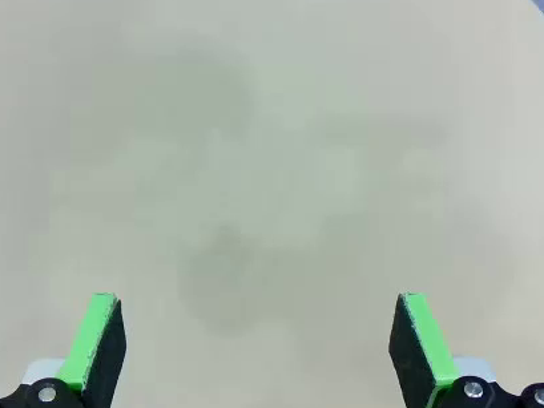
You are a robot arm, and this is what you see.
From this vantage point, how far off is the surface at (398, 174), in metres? 0.289 m
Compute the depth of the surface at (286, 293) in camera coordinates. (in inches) 10.5 in
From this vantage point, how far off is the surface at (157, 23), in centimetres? 26.1 cm
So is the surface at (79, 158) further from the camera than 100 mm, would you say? yes
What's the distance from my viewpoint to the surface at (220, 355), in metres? 0.256 m
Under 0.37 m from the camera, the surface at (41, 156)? yes
